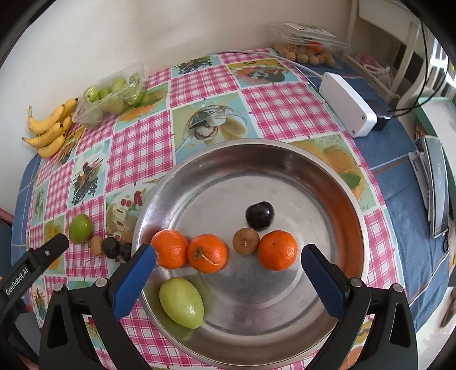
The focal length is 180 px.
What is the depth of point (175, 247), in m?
0.15
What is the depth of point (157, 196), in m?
0.17
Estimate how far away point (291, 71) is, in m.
0.27
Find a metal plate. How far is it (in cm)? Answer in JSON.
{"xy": [265, 319], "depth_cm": 14.3}
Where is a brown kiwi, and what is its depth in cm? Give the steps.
Pixel: (246, 239)
Endpoints: (232, 241), (259, 241)
Apparent span = 259 − 232 = 27 px
Physical span ≈ 2.5 cm
Depth = focal length × physical span / apparent span = 180 × 2.5 / 27 = 16.7 cm
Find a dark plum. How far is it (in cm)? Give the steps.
Pixel: (260, 213)
Endpoints: (246, 220), (274, 211)
Apparent span = √((274 − 246)² + (220 − 211)²) = 29 px
Physical span ≈ 2.7 cm
Depth = focal length × physical span / apparent span = 180 × 2.7 / 29 = 16.8 cm
